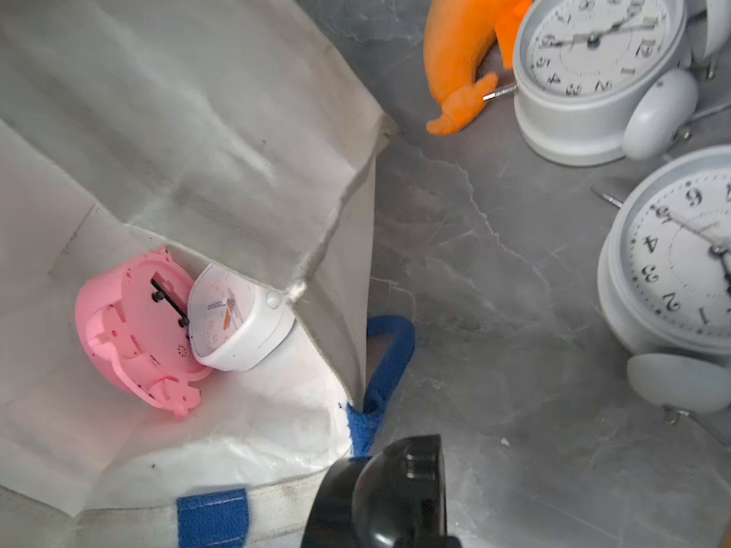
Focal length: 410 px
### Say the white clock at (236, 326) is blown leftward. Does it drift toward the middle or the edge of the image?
the edge

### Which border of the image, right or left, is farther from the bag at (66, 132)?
right

